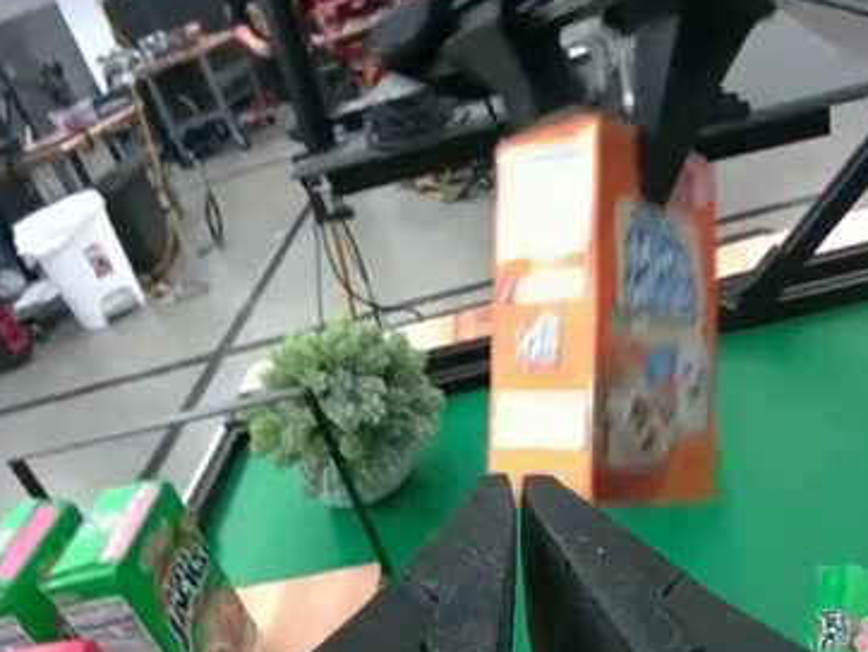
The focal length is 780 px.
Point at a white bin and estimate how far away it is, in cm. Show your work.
Location: (63, 236)
Opposite edges: (50, 205), (108, 321)
Span in the image = sqrt((108 - 50)^2 + (321 - 205)^2) = 130 px
Actual span: about 62.6 cm
Distance from the camera = focal length * actual span / span in the image = 780 * 62.6 / 130 = 375.6 cm
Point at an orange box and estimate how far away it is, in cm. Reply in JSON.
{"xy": [600, 257], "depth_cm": 23.5}
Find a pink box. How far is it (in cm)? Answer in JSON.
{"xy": [63, 650], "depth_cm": 32.0}
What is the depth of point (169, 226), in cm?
429.3
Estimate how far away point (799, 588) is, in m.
0.435
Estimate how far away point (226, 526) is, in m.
0.653
